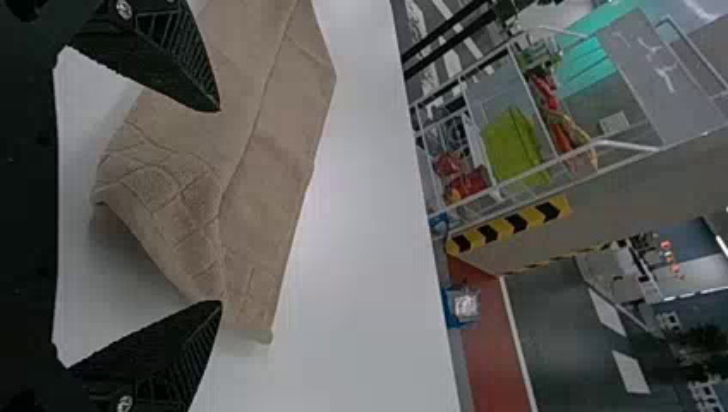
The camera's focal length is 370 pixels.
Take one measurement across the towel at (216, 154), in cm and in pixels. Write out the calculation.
True span ≈ 19.7 cm
Endpoints: (119, 130), (309, 177)
Span in the image = √((309 − 119)² + (177 − 130)²) = 196 px
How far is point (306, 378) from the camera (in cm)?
34.9
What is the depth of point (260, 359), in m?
0.323
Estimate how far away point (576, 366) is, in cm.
378.1
